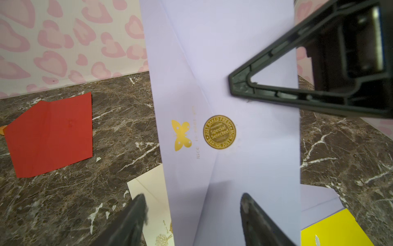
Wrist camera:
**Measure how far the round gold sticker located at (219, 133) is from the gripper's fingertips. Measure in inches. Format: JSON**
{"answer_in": 1.9}

